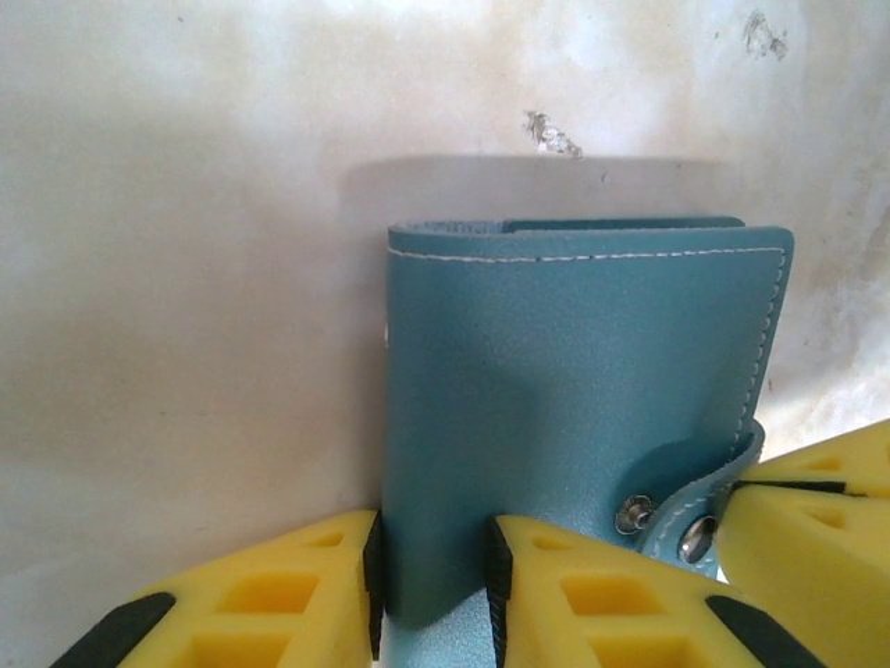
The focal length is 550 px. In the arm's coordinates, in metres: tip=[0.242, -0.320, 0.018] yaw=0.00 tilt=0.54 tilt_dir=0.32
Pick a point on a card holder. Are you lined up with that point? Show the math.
Card holder: pixel (570, 404)
Going straight down, the gripper lands at: (440, 538)
Offset right in the picture ~ 0.017 m
Offset up in the picture ~ 0.025 m
Picture right, in the arm's axes = (cos(yaw), sin(yaw)) = (cos(0.00), sin(0.00)) = (1.000, 0.000)
Picture up, in the arm's axes = (-sin(yaw), cos(yaw)) = (0.000, 1.000)
Move = offset right * picture right + offset up * picture up = 0.017 * (1.000, 0.000) + 0.025 * (0.000, 1.000) = (0.017, 0.025) m
New position = tip + move = (0.242, -0.320) + (0.017, 0.025) = (0.259, -0.295) m
Length of the move = sqrt(0.017**2 + 0.025**2) = 0.030 m
Lined up (within 0.02 m)? 0.030 >= 0.02, so no
